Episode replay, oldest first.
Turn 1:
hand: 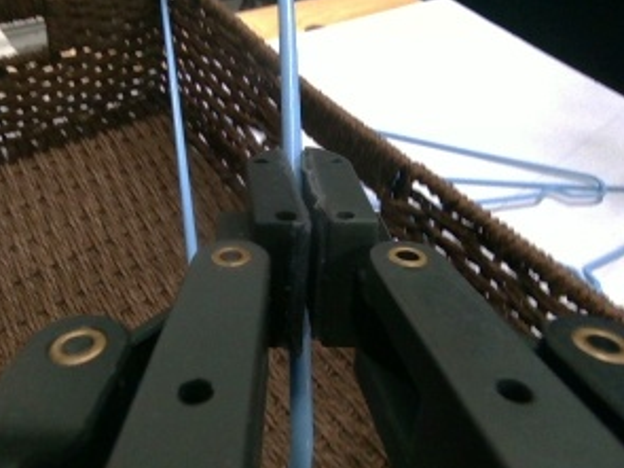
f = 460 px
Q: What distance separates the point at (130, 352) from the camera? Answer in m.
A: Approximately 0.063 metres
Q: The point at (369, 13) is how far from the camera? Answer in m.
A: Approximately 0.658 metres
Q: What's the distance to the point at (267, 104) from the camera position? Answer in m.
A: Approximately 0.283 metres
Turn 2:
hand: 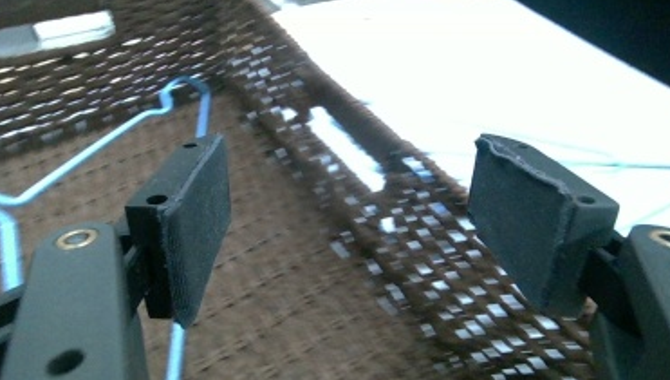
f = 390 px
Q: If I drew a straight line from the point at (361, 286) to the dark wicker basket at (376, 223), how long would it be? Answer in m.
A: Approximately 0.052 metres
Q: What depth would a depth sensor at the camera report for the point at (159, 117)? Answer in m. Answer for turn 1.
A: Approximately 0.368 metres
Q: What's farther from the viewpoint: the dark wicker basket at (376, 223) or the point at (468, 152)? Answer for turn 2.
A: The point at (468, 152)
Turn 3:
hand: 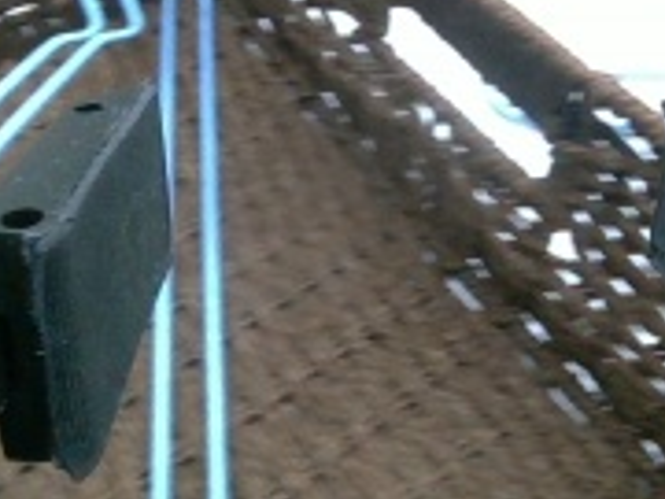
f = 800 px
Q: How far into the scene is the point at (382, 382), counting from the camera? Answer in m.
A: Approximately 0.272 metres
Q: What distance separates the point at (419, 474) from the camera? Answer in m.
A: Approximately 0.255 metres
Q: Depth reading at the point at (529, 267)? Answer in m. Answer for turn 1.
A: Approximately 0.208 metres
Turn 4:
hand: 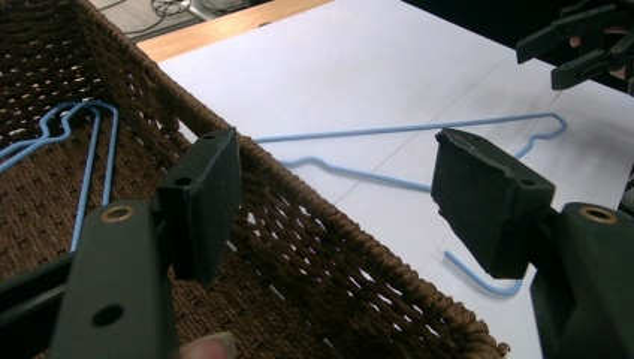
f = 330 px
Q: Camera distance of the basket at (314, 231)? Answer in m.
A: Approximately 0.163 metres
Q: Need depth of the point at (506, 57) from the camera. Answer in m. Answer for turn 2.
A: Approximately 0.533 metres
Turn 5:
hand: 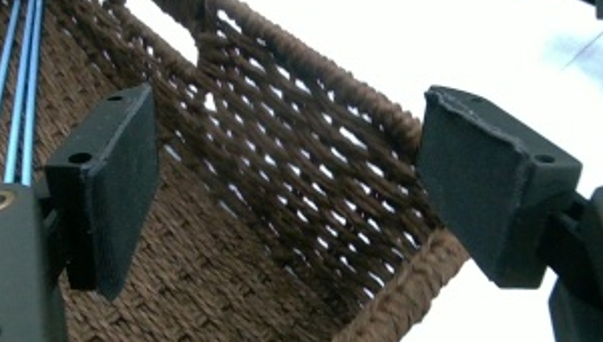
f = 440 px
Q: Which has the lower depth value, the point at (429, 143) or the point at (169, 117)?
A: The point at (429, 143)
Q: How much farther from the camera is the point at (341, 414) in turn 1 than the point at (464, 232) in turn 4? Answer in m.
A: 0.154 metres
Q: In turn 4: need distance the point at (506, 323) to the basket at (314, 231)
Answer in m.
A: Approximately 0.180 metres
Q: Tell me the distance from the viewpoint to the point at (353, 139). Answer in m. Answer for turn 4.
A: Approximately 0.350 metres
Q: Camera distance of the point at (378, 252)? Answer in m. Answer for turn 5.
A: Approximately 0.182 metres
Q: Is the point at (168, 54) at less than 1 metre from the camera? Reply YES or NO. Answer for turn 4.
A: YES
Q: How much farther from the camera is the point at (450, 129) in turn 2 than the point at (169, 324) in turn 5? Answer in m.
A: 0.212 metres
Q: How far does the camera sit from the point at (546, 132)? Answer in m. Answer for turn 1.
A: Approximately 0.520 metres
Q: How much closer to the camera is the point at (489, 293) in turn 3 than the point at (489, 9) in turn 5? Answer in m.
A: 0.211 metres
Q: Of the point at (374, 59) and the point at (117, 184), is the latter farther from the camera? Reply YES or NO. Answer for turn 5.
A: NO
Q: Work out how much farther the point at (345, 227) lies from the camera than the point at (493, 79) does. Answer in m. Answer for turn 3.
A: Approximately 0.074 metres
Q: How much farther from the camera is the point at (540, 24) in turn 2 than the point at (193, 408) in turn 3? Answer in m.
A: 0.355 metres
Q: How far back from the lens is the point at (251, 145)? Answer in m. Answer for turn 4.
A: Approximately 0.174 metres
